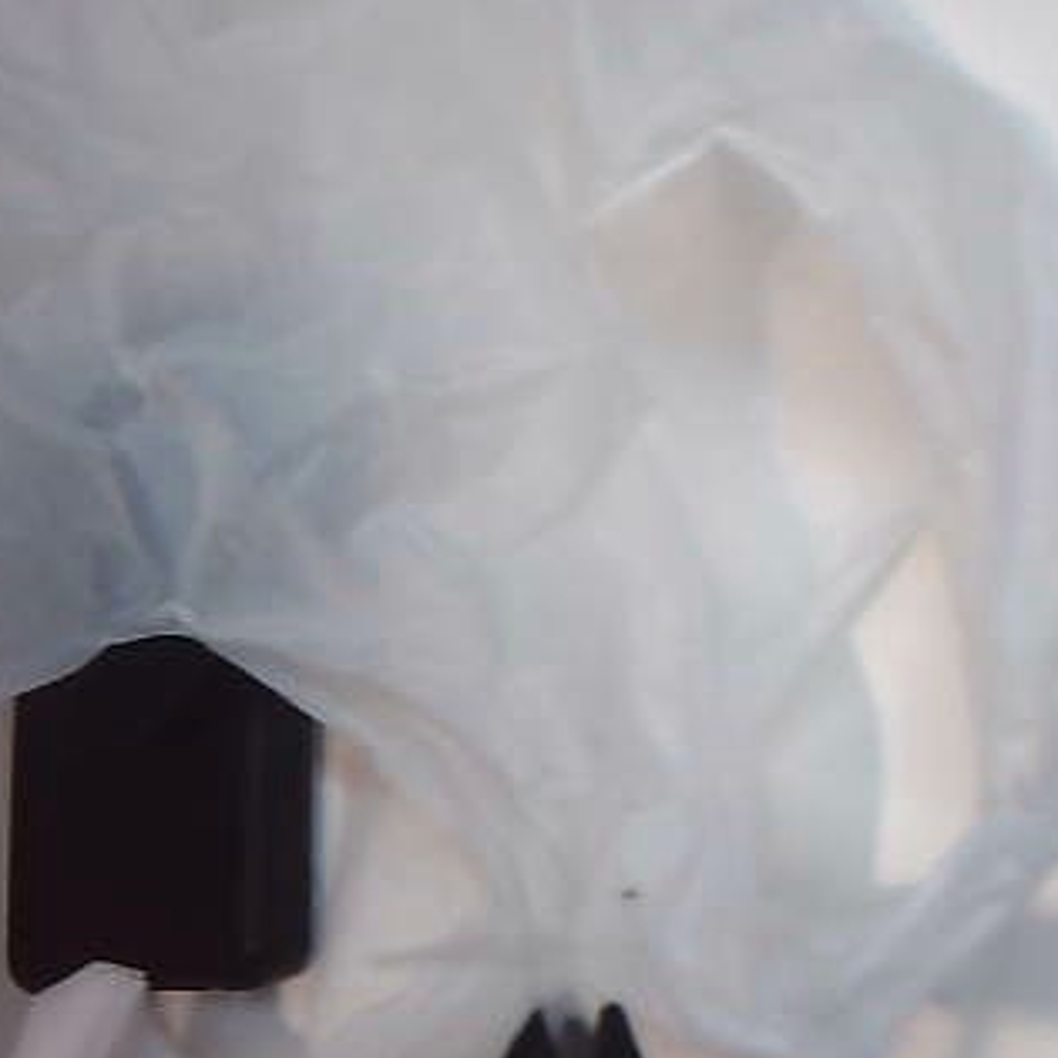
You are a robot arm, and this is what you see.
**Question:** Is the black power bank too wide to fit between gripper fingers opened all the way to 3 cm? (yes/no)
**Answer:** yes

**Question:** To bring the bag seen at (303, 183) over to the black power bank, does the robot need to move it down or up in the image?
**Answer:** down

